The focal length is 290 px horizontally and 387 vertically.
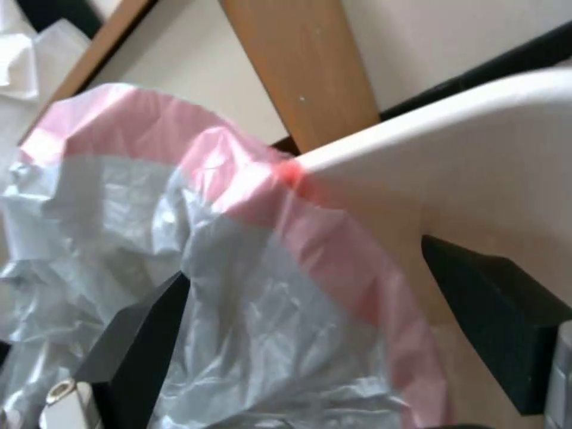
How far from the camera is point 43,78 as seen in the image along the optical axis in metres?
0.503

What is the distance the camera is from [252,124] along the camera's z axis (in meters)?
0.312

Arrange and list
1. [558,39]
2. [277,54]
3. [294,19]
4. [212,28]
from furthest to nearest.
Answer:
1. [558,39]
2. [294,19]
3. [277,54]
4. [212,28]

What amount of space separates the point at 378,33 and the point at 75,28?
0.624 meters

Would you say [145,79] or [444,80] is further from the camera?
[444,80]

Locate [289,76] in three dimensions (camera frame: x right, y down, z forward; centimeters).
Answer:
(0.3, -11.1, 30.6)

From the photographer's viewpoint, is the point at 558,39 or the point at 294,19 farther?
the point at 558,39

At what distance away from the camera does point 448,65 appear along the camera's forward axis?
538 millimetres

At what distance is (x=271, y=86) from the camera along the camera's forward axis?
0.280m

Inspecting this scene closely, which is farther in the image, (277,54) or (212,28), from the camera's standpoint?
(277,54)

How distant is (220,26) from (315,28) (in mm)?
181

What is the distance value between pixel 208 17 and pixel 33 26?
1.891 ft

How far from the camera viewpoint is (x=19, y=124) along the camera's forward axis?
1.549 feet

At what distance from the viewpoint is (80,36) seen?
60.7 centimetres

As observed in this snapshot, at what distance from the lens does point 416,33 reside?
51.8 centimetres

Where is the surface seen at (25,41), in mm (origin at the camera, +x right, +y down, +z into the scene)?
(-449, -225, 492)

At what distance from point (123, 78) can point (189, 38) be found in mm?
95

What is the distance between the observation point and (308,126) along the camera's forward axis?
32.6 cm

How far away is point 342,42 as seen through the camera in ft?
1.580

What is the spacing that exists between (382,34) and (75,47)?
61.2cm

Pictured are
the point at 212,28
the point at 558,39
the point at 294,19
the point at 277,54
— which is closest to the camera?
the point at 212,28

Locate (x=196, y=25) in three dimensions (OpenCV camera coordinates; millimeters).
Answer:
(-81, -128, 258)
